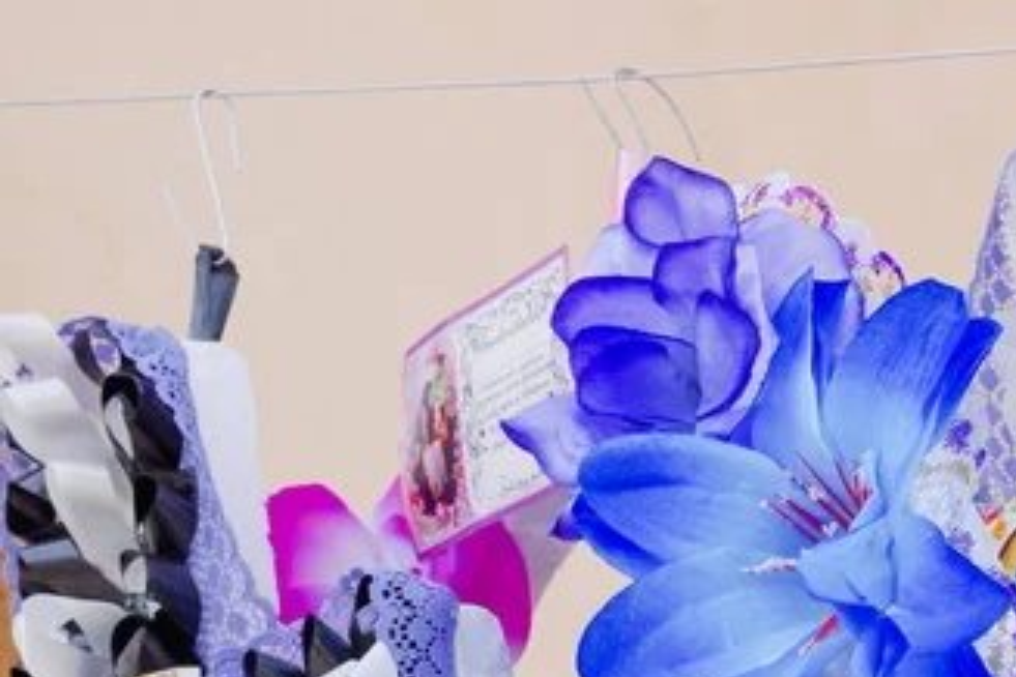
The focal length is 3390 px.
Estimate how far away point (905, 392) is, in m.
1.048
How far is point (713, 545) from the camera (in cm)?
108.3
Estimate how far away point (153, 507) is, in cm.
124.5
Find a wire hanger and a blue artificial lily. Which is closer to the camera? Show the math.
Wire hanger: at (212, 256), depth ≈ 132.0 cm
Blue artificial lily: at (800, 554), depth ≈ 107.5 cm
Compare the depths: 107.5 < 132.0
Closer to the camera: blue artificial lily
